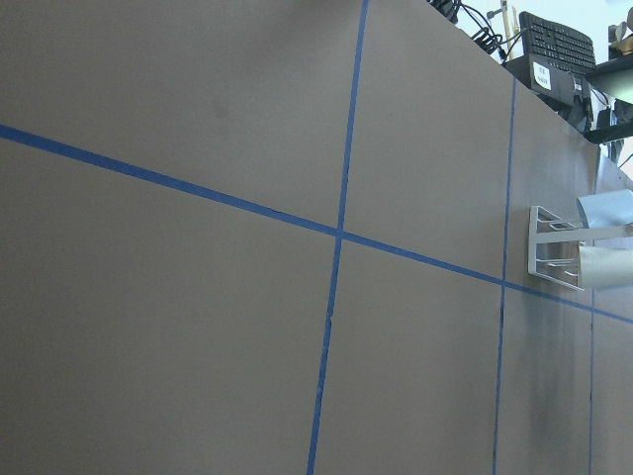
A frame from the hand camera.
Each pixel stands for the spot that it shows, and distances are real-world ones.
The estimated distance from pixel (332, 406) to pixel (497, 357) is 371 mm.
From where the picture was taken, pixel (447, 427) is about 678 mm away.
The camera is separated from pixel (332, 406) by 539 mm.
